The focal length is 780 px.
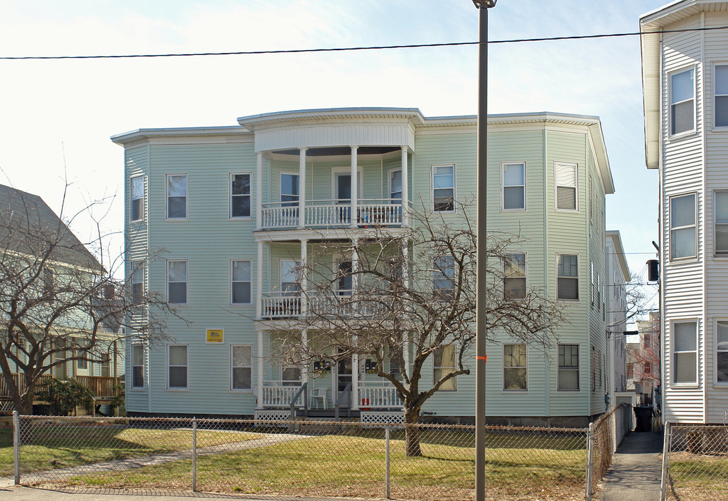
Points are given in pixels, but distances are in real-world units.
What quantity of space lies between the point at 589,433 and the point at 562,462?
4448mm

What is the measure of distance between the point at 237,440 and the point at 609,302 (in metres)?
23.7

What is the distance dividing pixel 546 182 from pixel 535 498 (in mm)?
14866

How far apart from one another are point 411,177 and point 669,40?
29.6 feet

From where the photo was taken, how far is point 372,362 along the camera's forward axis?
2509cm

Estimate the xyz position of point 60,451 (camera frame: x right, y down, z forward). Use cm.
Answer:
(-611, 405, 1580)

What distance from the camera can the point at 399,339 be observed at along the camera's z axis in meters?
16.5

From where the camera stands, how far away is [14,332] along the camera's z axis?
2203 cm

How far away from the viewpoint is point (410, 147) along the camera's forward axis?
24.7m

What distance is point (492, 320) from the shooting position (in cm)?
1928

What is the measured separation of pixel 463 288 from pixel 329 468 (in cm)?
473

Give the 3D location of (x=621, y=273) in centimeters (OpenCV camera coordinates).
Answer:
(1617, 142, 4931)

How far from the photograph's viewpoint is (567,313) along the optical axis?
2398 cm

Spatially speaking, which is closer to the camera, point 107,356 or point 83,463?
point 83,463

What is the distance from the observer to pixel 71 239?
102ft

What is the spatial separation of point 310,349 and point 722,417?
947cm

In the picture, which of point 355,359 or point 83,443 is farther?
point 355,359

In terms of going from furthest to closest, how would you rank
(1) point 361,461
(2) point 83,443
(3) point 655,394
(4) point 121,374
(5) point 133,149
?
(4) point 121,374
(3) point 655,394
(5) point 133,149
(2) point 83,443
(1) point 361,461

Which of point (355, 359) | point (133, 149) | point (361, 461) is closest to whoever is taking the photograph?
point (361, 461)

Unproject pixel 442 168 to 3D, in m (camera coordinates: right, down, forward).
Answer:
(2.51, -2.62, 25.14)

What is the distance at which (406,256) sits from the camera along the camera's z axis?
17375 mm

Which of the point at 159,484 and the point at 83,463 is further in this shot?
the point at 83,463

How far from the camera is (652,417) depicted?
31.2 meters
